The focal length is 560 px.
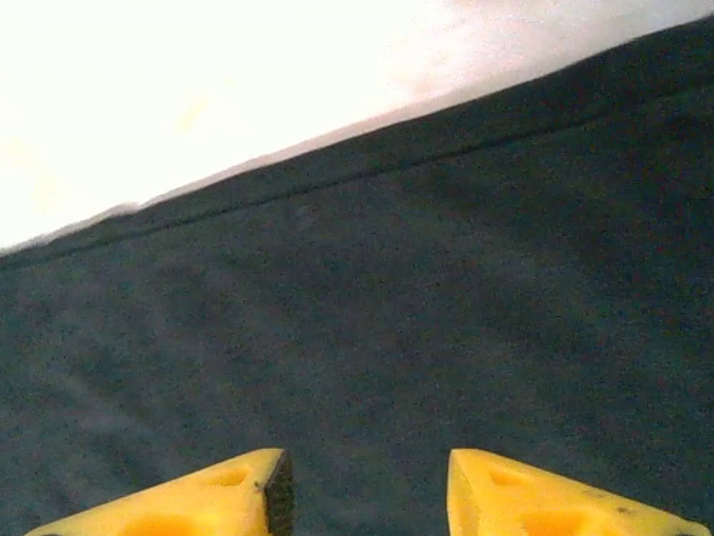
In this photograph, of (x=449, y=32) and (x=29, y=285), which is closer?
(x=449, y=32)

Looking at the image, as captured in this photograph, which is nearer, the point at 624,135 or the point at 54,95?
the point at 624,135

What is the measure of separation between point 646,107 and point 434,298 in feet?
0.224

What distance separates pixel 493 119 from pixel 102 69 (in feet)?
0.484

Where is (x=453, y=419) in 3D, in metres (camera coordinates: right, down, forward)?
(0.027, 0.042, 0.155)

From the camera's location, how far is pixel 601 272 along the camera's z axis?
0.430 feet

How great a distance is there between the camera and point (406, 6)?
146 millimetres

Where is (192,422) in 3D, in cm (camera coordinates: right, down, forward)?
(-6.0, 5.6, 20.6)

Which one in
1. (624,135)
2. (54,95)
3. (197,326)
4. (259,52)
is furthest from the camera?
(54,95)

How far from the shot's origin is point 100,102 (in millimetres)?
207

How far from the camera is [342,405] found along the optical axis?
0.172 m

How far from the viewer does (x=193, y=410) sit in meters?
0.204

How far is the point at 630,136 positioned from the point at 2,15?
243 mm

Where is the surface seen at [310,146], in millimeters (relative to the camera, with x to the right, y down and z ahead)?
(-14, -36, 166)

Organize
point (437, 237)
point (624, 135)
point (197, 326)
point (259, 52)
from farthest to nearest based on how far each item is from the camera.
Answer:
point (197, 326), point (259, 52), point (437, 237), point (624, 135)

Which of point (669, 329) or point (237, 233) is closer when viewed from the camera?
point (669, 329)

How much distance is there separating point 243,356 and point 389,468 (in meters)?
0.060

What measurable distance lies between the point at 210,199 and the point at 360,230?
0.187 feet

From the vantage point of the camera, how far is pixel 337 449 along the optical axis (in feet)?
0.576

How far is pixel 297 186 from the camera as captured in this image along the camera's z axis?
169 mm

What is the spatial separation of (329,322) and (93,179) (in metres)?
0.115

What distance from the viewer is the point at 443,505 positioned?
16.0 cm

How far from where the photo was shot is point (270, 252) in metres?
0.177
